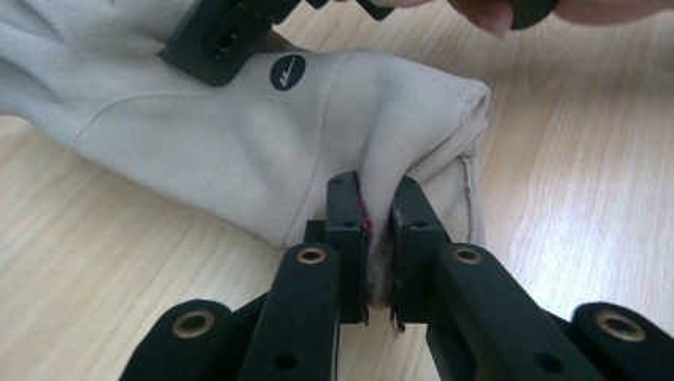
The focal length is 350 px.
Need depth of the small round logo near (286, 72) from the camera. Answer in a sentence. That's 12.8 cm.
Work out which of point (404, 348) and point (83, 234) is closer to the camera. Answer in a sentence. Pretty sure it's point (404, 348).
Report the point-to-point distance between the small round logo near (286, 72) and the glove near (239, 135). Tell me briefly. Just about 2.9 cm.
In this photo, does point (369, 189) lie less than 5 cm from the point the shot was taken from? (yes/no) No
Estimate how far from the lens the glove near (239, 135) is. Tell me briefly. Depth: 12.9 cm.
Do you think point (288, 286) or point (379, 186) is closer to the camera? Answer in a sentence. The closer one is point (288, 286).
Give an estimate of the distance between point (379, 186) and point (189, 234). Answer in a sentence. I'd say 11.5 cm.
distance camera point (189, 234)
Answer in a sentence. It's about 17.0 cm away.
